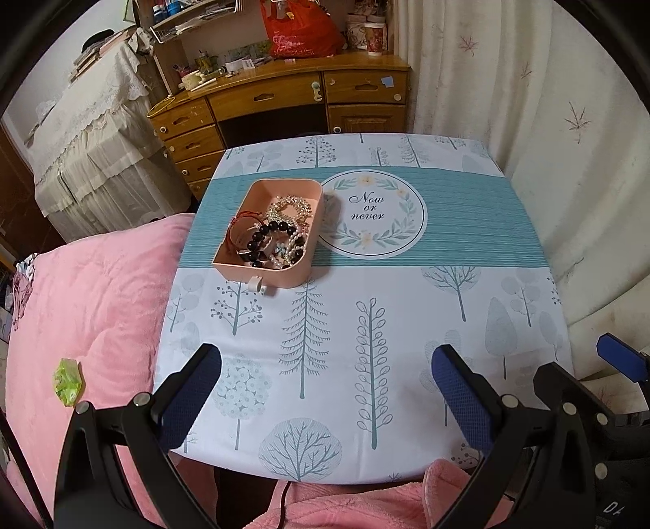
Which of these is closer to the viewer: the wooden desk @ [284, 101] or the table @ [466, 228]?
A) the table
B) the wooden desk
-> A
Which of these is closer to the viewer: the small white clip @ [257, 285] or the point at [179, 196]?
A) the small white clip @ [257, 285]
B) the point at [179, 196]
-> A
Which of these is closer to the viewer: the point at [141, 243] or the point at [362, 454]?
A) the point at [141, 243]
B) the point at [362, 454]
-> B
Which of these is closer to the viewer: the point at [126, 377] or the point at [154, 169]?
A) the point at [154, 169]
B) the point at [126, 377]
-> B
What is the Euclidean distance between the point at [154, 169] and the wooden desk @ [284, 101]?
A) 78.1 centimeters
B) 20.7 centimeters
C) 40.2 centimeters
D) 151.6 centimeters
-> A
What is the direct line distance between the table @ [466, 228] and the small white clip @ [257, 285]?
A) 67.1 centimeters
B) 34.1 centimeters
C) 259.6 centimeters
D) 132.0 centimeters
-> B
